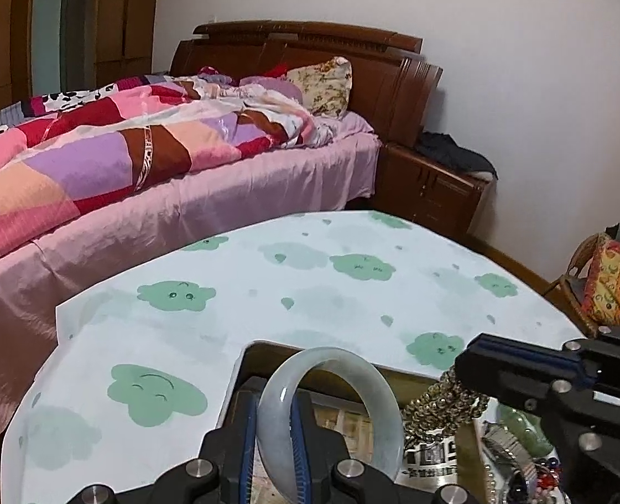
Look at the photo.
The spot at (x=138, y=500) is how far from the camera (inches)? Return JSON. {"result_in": 2.2}
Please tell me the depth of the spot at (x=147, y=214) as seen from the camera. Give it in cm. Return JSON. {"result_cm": 72.5}
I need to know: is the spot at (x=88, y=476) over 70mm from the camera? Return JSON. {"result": true}
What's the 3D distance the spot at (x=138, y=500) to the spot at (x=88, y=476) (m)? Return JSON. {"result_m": 0.124}
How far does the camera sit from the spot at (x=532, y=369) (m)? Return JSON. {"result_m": 0.098}
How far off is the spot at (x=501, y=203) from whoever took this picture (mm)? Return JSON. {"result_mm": 1668}
